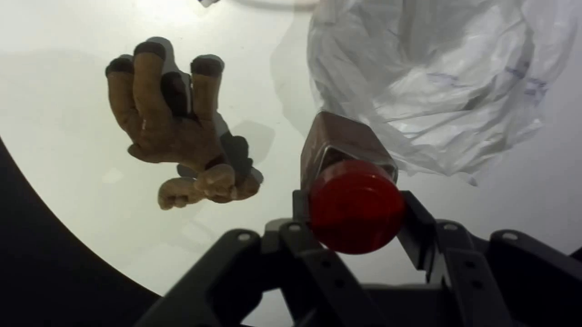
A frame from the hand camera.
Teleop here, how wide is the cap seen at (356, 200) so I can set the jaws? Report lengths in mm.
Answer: About 42 millimeters.
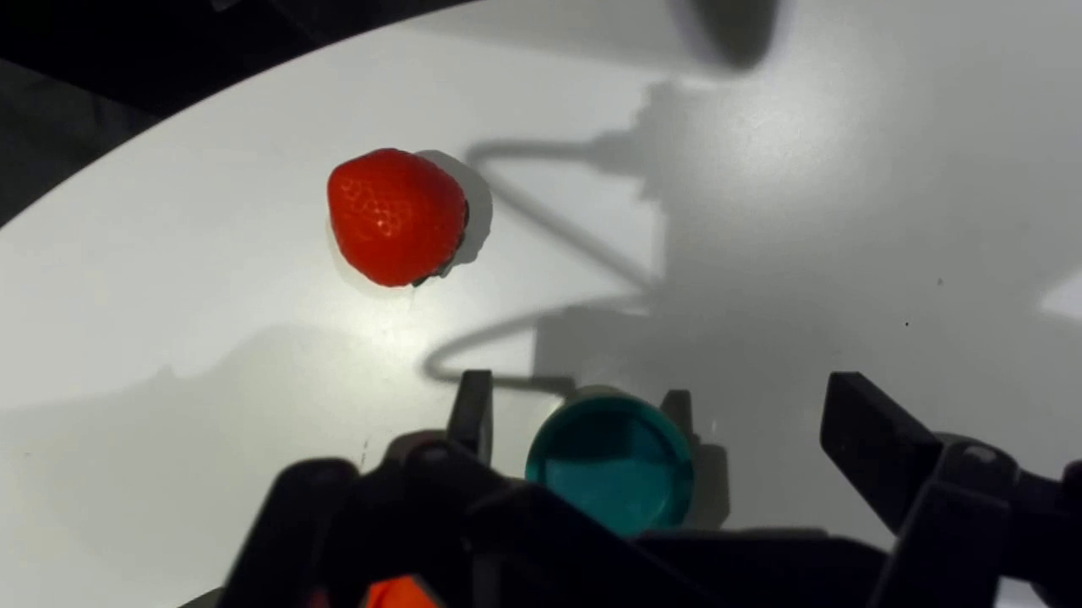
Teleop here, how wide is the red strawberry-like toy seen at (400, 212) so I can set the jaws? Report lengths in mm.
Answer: About 44 millimeters.
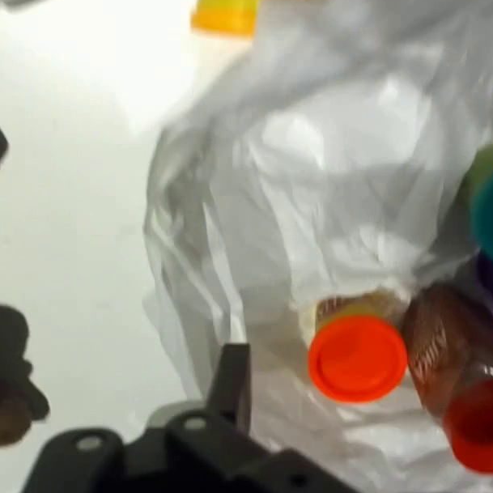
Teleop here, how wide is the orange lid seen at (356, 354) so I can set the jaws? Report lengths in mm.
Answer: About 50 millimeters.
